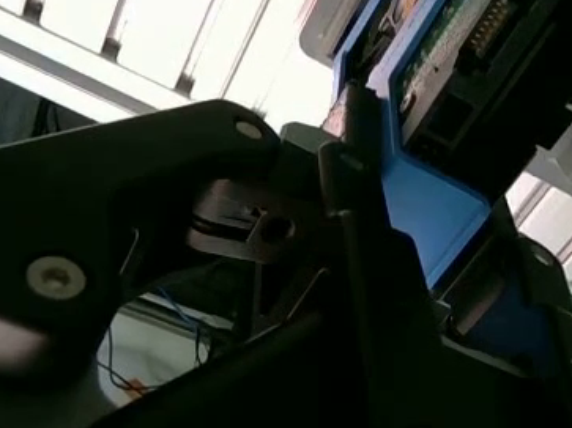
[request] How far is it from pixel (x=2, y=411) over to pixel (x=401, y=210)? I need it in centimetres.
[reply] Roughly 8.3 cm in a straight line.
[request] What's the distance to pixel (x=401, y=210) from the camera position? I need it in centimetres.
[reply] Pixel (x=401, y=210) sits about 12.9 cm away.
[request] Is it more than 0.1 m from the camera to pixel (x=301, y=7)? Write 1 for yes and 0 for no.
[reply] 1
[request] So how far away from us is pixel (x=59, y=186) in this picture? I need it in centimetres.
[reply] That's 8.5 cm.
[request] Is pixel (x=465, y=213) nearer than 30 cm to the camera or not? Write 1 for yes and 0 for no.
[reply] 1
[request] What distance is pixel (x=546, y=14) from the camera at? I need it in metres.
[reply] Roughly 0.106 m from the viewpoint.
